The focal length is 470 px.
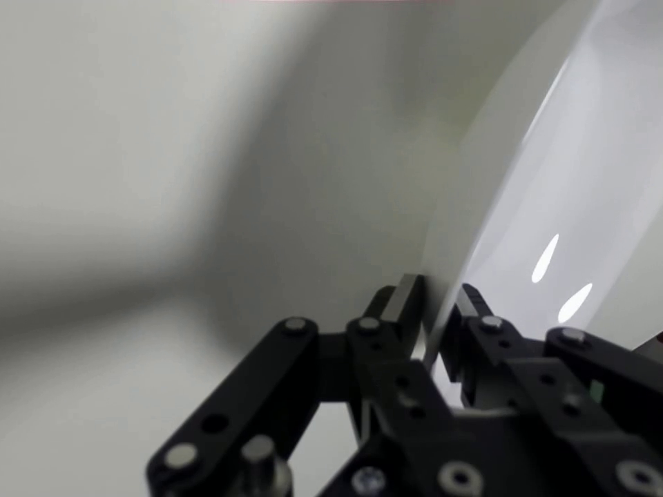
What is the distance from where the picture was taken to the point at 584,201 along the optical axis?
9.39 inches

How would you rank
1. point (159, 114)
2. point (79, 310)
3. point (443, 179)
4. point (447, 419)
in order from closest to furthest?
1. point (447, 419)
2. point (159, 114)
3. point (79, 310)
4. point (443, 179)

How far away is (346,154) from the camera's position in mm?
178

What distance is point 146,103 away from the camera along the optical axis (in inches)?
5.15

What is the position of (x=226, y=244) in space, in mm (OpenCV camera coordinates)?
(-38, -1, 173)

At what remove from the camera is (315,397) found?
0.415 feet

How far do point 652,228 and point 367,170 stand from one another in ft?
1.099

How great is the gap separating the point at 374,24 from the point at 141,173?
8.8 cm

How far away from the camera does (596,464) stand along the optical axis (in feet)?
0.234

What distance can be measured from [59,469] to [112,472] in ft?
0.082

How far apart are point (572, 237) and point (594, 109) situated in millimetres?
65

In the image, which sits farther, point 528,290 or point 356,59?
point 528,290

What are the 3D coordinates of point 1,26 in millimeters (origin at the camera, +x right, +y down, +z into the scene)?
(-74, -50, 105)

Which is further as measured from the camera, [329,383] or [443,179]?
[443,179]

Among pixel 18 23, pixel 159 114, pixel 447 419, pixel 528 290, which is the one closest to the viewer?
pixel 447 419

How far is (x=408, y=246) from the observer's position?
23.0 cm

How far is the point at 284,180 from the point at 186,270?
0.048 metres

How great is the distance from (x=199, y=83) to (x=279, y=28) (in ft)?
0.093

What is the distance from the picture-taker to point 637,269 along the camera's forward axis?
0.438 m

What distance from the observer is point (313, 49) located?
0.148 metres

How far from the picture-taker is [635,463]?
7.2 cm

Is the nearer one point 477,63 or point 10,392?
point 10,392

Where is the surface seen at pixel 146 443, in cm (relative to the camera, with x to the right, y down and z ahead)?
(-8.2, 8.7, 21.0)
